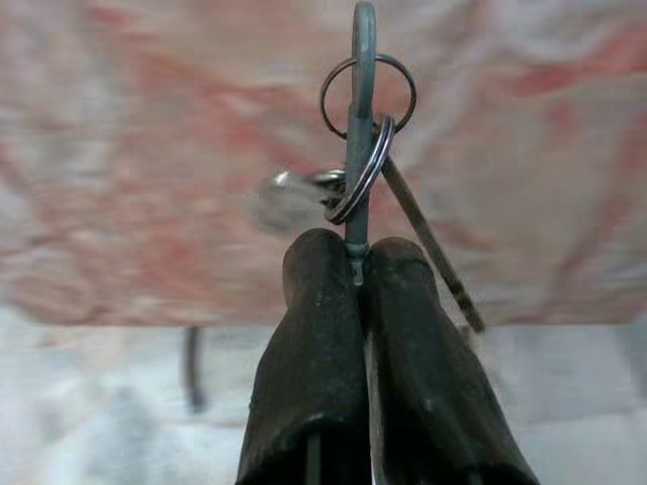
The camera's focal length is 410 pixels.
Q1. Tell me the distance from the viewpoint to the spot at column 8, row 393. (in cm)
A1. approx. 80.2 cm

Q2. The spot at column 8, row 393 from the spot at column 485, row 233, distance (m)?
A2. approx. 0.928 m

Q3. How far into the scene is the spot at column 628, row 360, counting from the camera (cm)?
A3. approx. 83.6 cm

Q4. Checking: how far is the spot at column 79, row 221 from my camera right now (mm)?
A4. approx. 418 mm

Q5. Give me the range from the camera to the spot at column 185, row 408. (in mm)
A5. approx. 768 mm

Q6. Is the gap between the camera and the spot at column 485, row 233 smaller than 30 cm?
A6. no

